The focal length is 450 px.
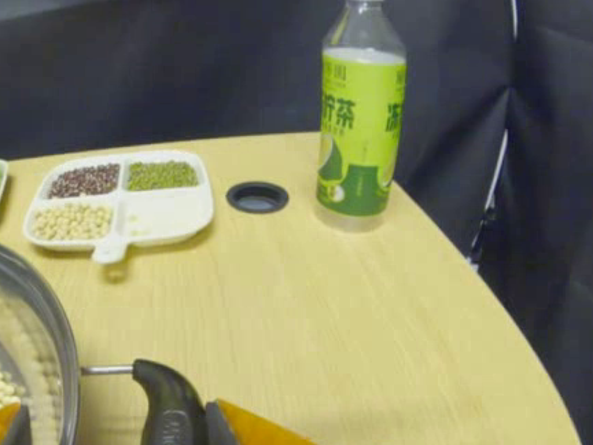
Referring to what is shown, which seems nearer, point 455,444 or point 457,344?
point 455,444

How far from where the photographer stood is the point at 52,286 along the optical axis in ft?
0.88

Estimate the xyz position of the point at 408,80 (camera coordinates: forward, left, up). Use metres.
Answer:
(0.640, -0.191, 0.238)

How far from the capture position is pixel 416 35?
0.61m

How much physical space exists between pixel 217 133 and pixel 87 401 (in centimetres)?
51.4

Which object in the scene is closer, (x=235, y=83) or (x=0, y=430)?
(x=0, y=430)

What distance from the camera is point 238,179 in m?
0.42

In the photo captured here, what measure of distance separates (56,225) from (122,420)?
20.1cm

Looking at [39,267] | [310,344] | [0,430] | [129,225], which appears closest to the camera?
[0,430]

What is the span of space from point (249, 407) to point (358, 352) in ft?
0.24

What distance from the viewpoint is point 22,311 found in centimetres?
17.6

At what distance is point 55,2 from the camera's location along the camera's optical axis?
45.3cm

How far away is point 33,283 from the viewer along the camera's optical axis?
16.7 centimetres

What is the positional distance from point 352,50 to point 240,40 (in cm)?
35.3

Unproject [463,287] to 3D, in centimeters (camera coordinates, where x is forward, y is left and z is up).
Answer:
(30.1, -12.5, -4.8)

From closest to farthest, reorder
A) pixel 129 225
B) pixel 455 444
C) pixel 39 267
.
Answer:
pixel 455 444 < pixel 39 267 < pixel 129 225

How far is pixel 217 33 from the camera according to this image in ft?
1.82

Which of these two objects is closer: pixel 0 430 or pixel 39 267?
pixel 0 430

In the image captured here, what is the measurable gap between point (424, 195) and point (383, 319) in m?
0.53

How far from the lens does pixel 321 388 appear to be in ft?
0.73

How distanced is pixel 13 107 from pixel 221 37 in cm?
31.6

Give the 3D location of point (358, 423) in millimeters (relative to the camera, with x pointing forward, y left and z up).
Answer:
(204, -41, -111)

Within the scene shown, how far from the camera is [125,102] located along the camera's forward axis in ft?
1.84
